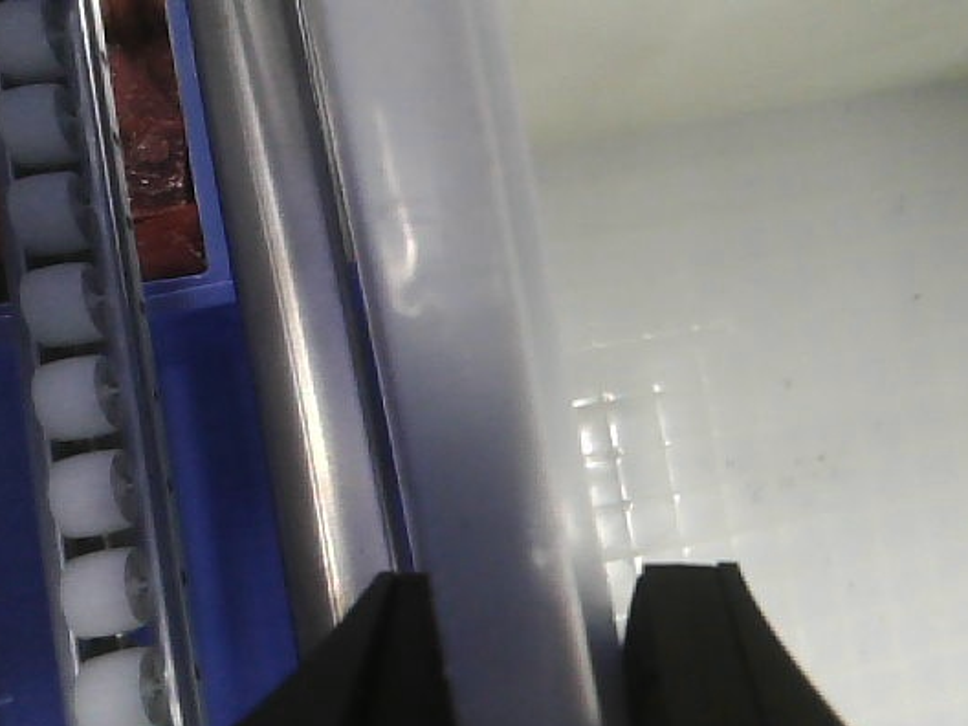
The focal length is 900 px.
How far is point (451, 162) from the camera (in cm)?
8.6
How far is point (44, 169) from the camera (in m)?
0.34
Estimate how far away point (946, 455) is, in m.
0.31
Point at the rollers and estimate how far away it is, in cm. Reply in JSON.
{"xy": [66, 395], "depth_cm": 31.4}
